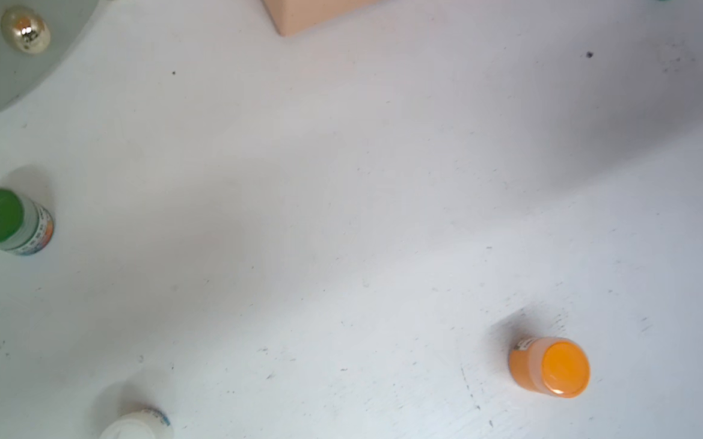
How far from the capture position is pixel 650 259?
0.323 metres

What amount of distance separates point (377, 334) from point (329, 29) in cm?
21.8

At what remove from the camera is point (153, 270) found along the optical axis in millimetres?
254

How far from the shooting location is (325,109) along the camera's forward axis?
12.03 inches

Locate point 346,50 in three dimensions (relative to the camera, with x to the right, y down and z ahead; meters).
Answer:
(-0.006, -0.121, 0.321)

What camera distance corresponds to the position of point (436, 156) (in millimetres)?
312

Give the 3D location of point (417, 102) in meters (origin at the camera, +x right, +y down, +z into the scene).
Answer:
(0.048, -0.083, 0.321)

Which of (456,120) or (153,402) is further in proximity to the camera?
(456,120)

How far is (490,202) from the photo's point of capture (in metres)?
0.311

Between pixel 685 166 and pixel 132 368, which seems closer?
pixel 132 368

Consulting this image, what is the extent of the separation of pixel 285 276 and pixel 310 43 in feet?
0.555

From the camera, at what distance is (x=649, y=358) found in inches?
11.94

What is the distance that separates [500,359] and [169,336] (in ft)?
0.726

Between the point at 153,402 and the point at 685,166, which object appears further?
the point at 685,166

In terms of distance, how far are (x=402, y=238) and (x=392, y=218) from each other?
1.5 centimetres

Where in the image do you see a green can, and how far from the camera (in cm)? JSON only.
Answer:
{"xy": [6, 219], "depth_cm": 21.3}

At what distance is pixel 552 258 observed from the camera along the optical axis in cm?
30.9

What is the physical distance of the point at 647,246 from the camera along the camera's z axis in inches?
12.82
